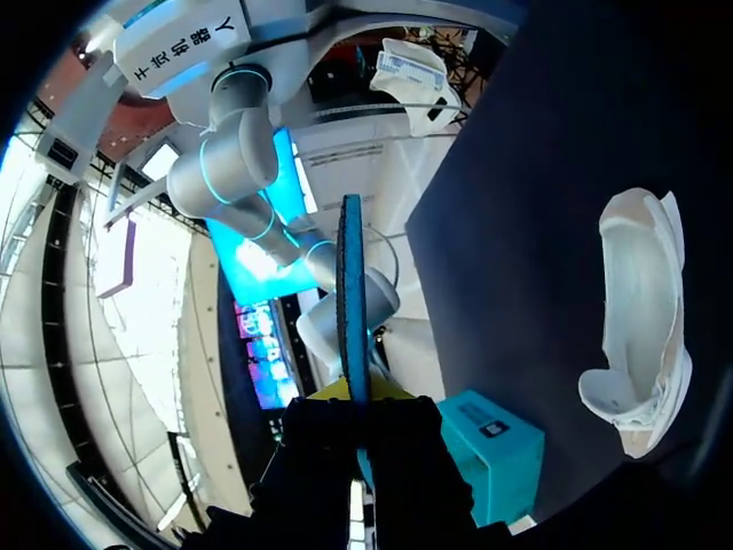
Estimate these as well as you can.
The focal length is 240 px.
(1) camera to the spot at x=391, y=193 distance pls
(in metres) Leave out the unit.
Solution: 3.73
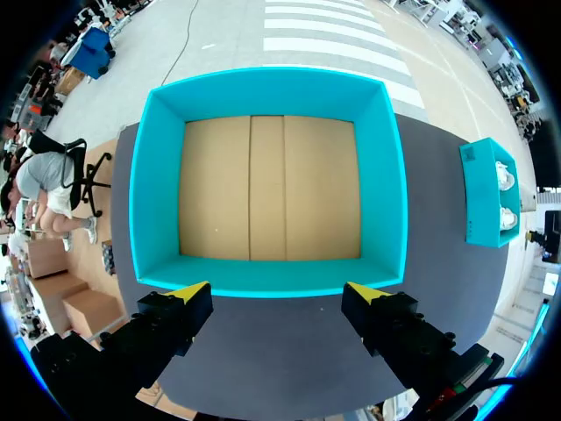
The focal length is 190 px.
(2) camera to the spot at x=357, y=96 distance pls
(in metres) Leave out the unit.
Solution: 0.24
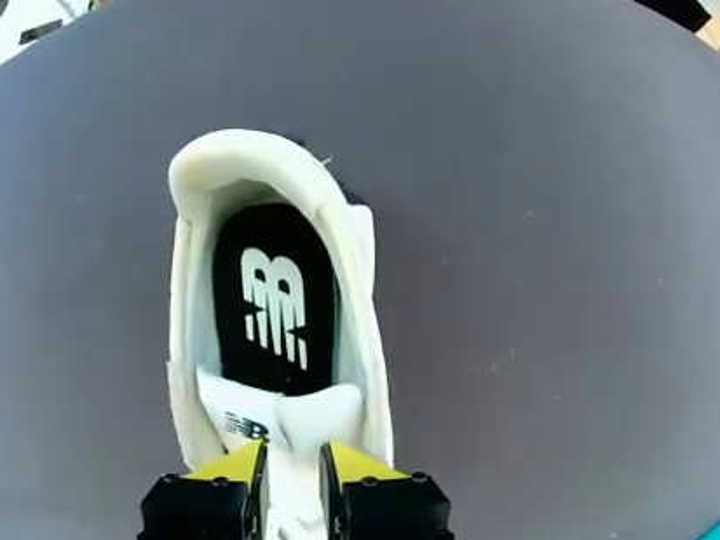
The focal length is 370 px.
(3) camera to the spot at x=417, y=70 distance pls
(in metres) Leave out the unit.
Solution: 0.23
